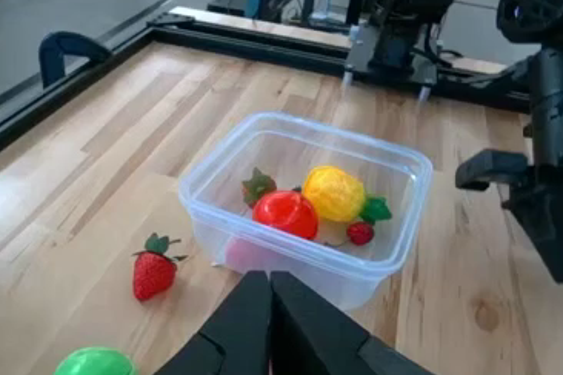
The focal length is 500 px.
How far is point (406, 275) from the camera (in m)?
0.407
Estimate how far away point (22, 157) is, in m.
0.502
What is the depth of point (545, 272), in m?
0.422
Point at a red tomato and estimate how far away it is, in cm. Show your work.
Position in the image: (283, 211)
Edges: (258, 200), (317, 221)
Apparent size = √((317 - 258)² + (221 - 200)²) = 63 px
True size ≈ 5.0 cm
Distance = focal length × true size / apparent size = 500 × 5.0 / 63 = 39.7 cm
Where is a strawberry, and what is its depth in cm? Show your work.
Position in the image: (154, 274)
Edges: (139, 298), (168, 240)
Apparent size = √((168 - 139)² + (298 - 240)²) = 65 px
True size ≈ 5.0 cm
Distance = focal length × true size / apparent size = 500 × 5.0 / 65 = 38.5 cm
